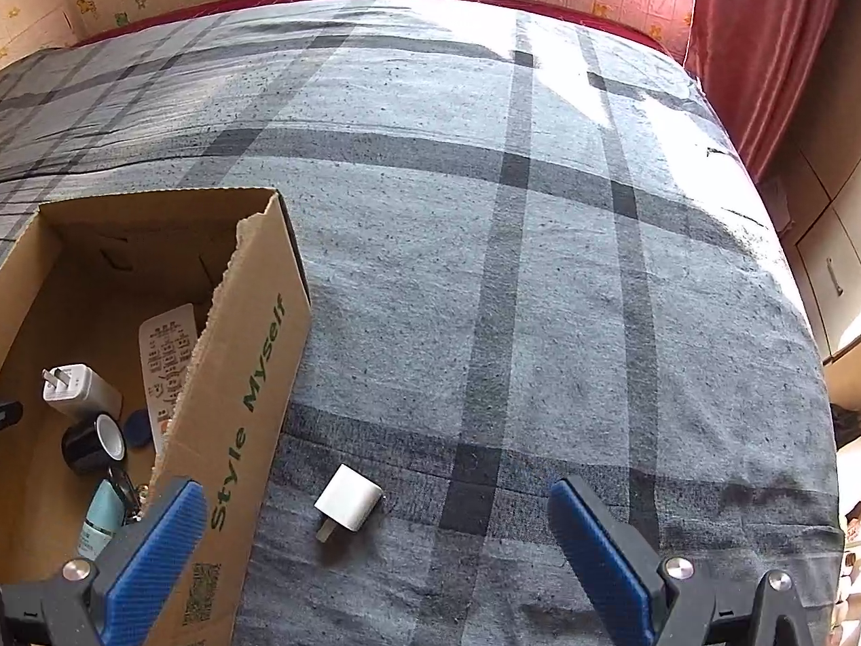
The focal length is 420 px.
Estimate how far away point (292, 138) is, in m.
0.40
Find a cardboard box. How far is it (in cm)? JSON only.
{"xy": [95, 266], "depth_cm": 28.3}
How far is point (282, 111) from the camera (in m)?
0.43
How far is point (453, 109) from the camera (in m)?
0.42
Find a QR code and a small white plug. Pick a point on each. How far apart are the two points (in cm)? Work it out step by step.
QR code: at (204, 572), depth ≈ 16.4 cm
Small white plug: at (352, 496), depth ≈ 21.6 cm
Offset in the image plane ≈ 7.1 cm
Depth offset = 21.6 − 16.4 = 5.2 cm
Total distance = √(offset in the image plane² + depth offset²) = √(7.1² + 5.2²) = 8.8 cm
